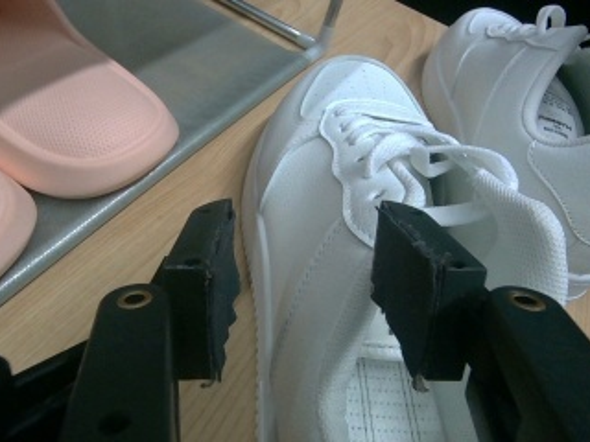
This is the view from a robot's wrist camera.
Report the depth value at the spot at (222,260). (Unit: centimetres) Roughly 9 centimetres.
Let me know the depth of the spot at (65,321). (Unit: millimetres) The depth is 169 millimetres.
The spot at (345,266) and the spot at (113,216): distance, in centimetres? roughly 14 centimetres
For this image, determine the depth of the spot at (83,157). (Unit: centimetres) Roughly 18 centimetres from the viewpoint.
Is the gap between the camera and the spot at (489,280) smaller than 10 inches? Yes.
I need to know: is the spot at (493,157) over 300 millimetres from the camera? No.
